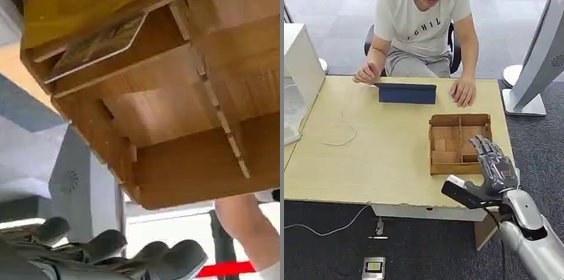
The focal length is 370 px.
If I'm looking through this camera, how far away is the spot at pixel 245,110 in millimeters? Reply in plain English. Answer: The distance between the lens and the spot at pixel 245,110 is 310 mm.
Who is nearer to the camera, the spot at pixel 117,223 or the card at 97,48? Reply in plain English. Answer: Measured from the camera, the closer of the spot at pixel 117,223 and the card at 97,48 is the card at 97,48.
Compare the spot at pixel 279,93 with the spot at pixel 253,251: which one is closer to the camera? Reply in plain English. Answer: Between the spot at pixel 279,93 and the spot at pixel 253,251, the one closer to the camera is the spot at pixel 279,93.
